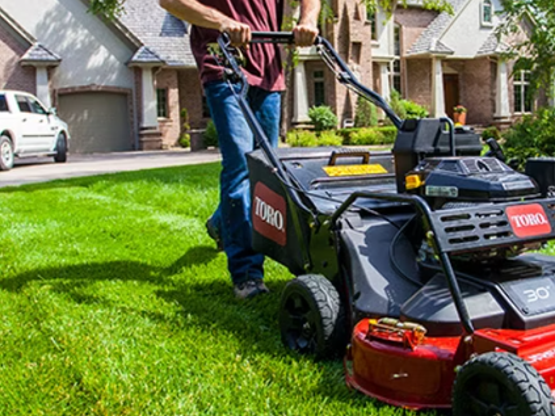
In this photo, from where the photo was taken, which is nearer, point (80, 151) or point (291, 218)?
point (291, 218)

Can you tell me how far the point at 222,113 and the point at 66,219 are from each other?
13.2 ft

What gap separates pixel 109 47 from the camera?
27.7 meters

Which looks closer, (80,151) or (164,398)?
(164,398)

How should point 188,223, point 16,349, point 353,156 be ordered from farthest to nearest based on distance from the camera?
point 188,223
point 353,156
point 16,349

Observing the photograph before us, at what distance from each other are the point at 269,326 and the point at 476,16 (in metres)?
34.1

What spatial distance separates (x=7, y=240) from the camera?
6.47 m

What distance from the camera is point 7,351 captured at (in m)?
3.37

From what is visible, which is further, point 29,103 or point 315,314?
point 29,103

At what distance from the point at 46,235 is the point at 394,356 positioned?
4.75 m

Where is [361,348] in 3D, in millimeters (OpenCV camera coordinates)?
(288, 477, 2656)

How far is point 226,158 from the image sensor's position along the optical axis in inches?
166

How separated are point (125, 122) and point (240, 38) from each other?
25.7 metres

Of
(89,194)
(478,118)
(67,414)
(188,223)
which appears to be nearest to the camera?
(67,414)

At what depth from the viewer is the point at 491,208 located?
2568mm

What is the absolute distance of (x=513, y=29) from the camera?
95.9 ft

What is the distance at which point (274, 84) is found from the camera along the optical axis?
441 cm

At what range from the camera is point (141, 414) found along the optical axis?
2.59 m

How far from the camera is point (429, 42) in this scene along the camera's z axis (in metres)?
33.7

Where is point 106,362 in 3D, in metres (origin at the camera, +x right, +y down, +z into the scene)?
(-0.66, 0.60, 3.11)

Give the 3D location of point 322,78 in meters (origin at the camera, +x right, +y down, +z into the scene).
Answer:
(1.88, -5.40, 32.38)

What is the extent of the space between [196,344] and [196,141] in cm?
2545

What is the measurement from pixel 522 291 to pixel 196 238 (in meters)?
3.73
